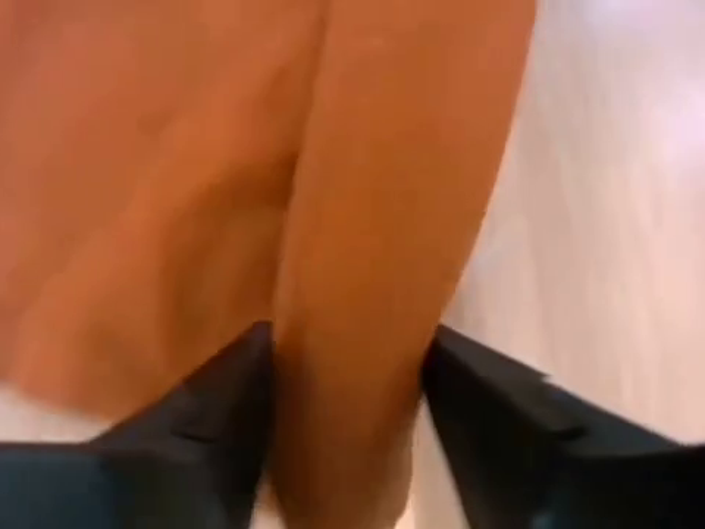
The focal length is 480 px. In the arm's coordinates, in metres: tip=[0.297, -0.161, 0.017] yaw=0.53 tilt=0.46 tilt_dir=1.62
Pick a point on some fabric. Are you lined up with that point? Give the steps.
Fabric: at (138, 175)
Spot straight below the gripper: (347, 353)
Gap right in the picture: about -0.050 m
Gap up in the picture: about 0.044 m
Picture right, in the arm's axes = (cos(yaw), sin(yaw)) = (cos(0.53), sin(0.53)) = (0.863, 0.506)
Picture up, in the arm's axes = (-sin(yaw), cos(yaw)) = (-0.506, 0.863)
Move = gap right * picture right + gap up * picture up = -0.050 * (0.863, 0.506) + 0.044 * (-0.506, 0.863) = (-0.065, 0.013) m
Target = tip + move = (0.297, -0.161) + (-0.065, 0.013) = (0.232, -0.148) m
Distance to move = sqrt((-0.065)^2 + 0.013^2) = 0.066 m
Lined up (within 0.02 m)? 0.066 >= 0.02, so no
